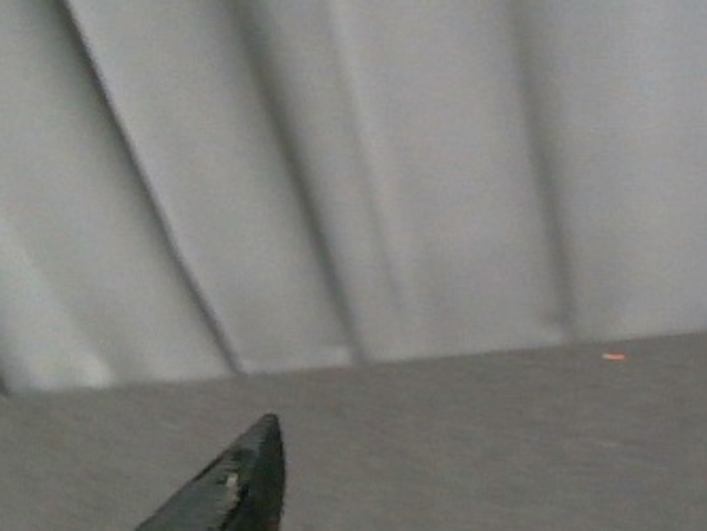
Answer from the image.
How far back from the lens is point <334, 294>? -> The estimated depth of point <334, 294> from the camera is 22.2 in.
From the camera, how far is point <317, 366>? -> The depth of point <317, 366> is 22.5 in.
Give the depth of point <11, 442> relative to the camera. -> The z-distance from the camera to point <11, 442> is 22.4 in.
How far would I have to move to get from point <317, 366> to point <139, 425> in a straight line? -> The estimated distance from point <139, 425> to point <317, 366> is 4.6 in.
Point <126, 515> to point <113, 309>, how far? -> A straight line from point <126, 515> to point <113, 309> would be 5.7 in long.
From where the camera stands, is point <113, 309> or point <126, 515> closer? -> Depth-wise, of point <113, 309> and point <126, 515>, the nearer is point <126, 515>.
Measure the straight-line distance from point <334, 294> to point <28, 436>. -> The real-world distance between point <334, 294> and point <28, 436> is approximately 8.4 in.
